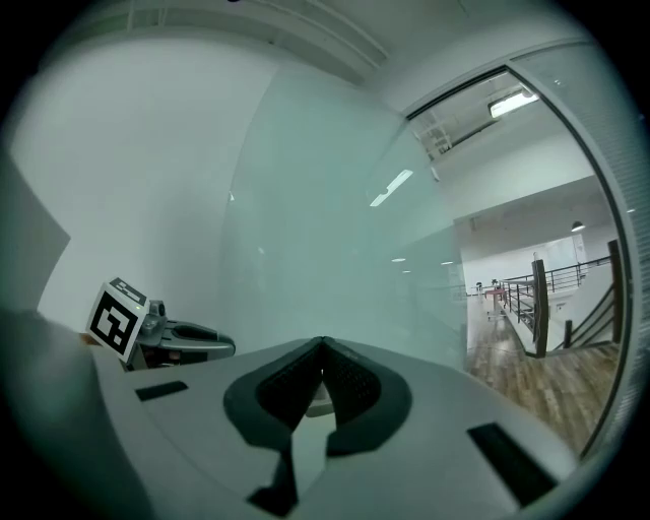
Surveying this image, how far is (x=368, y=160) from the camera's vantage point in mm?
715

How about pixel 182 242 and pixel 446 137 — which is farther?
pixel 446 137

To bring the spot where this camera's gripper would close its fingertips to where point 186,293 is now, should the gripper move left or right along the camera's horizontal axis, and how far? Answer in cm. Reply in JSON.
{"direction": "left", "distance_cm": 31.5}

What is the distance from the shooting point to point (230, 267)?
35.9 cm

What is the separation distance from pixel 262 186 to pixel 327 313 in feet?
1.48

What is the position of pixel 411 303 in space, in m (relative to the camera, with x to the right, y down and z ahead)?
(0.387, 0.186, 0.610)

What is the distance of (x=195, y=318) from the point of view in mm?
288

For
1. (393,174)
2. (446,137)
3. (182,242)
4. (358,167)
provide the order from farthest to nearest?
1. (446,137)
2. (393,174)
3. (358,167)
4. (182,242)

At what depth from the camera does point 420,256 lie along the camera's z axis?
70.6cm

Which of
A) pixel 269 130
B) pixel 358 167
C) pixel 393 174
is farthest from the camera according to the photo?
pixel 393 174

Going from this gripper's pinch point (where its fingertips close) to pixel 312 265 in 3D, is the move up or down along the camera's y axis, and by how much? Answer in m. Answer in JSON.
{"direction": "up", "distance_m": 0.038}

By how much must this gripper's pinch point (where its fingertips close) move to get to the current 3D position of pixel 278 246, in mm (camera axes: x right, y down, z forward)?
(-123, -95, 330)

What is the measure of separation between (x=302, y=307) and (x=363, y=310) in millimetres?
217

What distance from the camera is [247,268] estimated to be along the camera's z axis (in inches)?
15.09

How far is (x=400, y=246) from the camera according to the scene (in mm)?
655

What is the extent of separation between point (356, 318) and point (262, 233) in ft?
1.32

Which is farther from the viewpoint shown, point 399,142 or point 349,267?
point 399,142

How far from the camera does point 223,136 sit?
0.39m

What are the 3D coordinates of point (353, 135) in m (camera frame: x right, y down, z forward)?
(0.176, -0.726, 0.742)

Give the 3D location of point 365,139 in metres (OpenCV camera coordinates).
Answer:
(0.252, -0.735, 0.778)

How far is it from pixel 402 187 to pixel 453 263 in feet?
1.63

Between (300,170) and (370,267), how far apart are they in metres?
0.45

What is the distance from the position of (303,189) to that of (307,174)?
0.256 feet

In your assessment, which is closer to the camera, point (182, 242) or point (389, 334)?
point (182, 242)

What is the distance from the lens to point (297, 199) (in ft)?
1.62

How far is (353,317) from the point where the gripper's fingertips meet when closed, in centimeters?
42.1

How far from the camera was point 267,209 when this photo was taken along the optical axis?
44.4 centimetres
